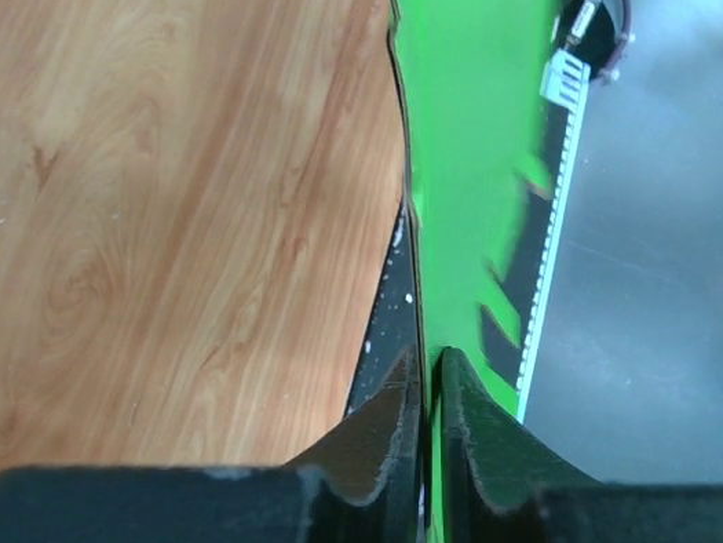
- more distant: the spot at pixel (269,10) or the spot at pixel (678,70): The spot at pixel (678,70).
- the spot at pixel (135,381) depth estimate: 34.6 cm.
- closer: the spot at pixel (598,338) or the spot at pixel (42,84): The spot at pixel (42,84).
